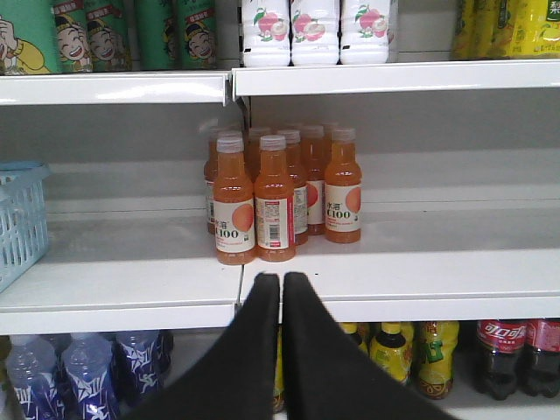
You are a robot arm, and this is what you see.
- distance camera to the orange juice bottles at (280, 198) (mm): 655
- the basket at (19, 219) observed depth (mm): 639
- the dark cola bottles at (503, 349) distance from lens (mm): 751
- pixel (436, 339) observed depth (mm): 752
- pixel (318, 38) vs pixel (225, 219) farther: pixel (225, 219)
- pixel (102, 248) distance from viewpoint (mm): 753
